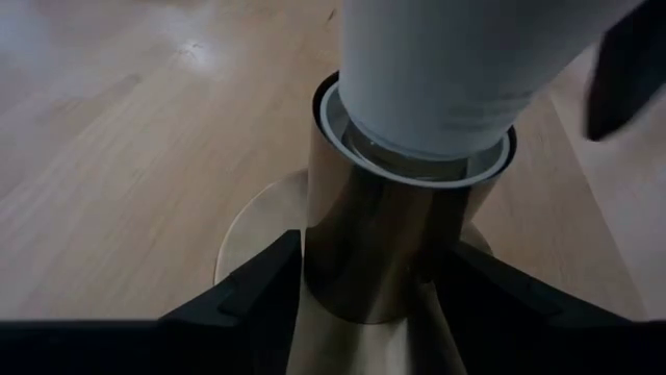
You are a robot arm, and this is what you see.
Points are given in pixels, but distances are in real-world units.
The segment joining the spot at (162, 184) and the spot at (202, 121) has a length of 5.0 cm.
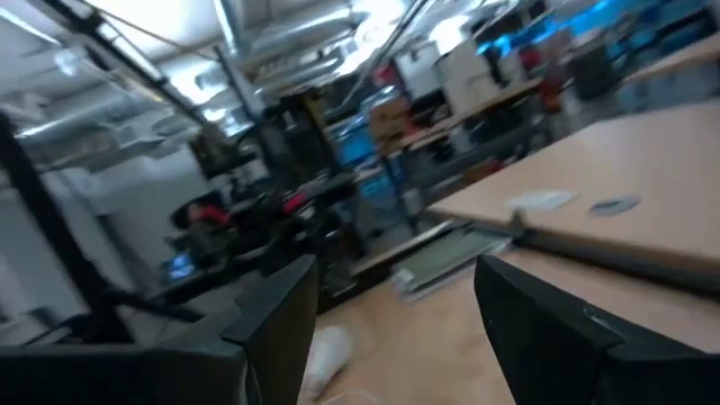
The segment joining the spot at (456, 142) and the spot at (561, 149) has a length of 322.4 cm.
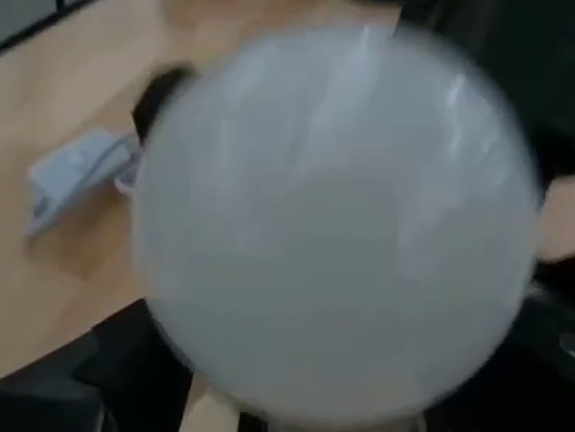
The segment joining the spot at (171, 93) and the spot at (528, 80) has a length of 8.8 cm.
